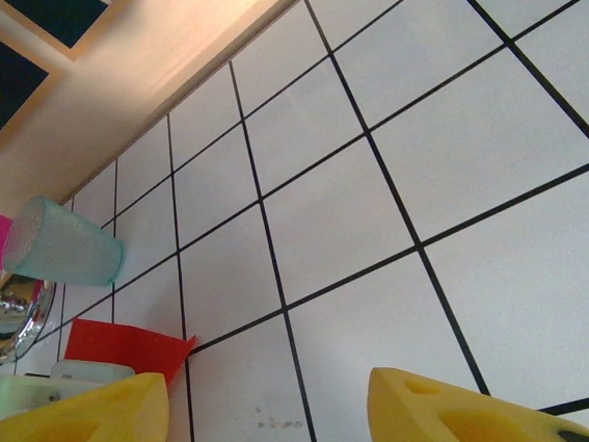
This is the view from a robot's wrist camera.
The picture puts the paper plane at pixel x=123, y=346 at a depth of 34.4 cm.
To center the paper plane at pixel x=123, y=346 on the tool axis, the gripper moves 11.5 cm to the left and 16.0 cm down.
